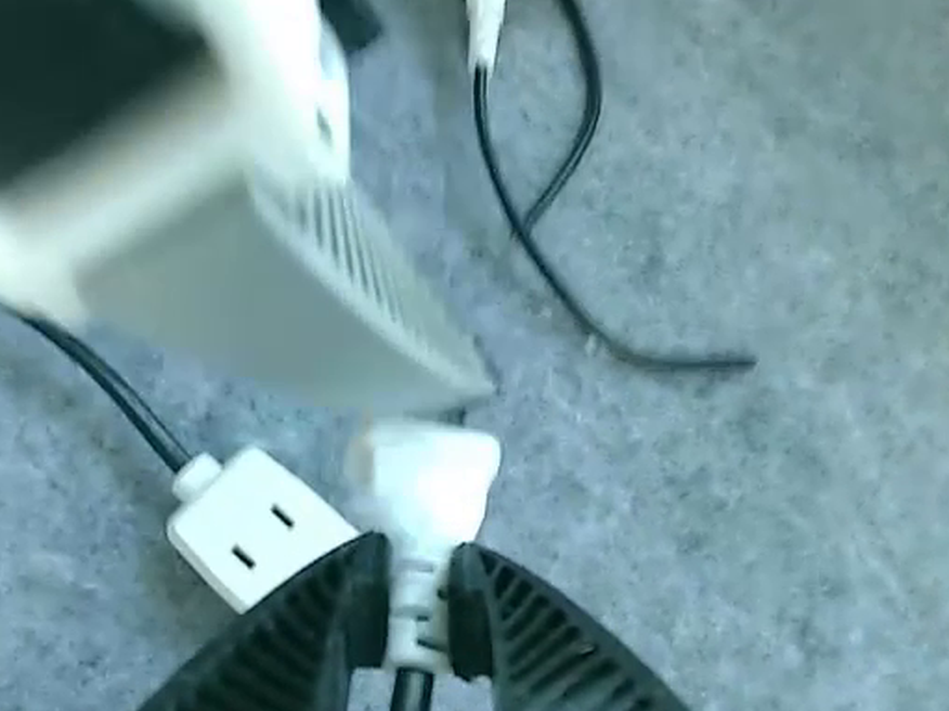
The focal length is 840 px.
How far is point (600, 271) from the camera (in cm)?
23.5
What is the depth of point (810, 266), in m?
0.25
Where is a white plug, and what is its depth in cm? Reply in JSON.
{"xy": [249, 526], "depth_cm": 18.4}
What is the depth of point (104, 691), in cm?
18.6
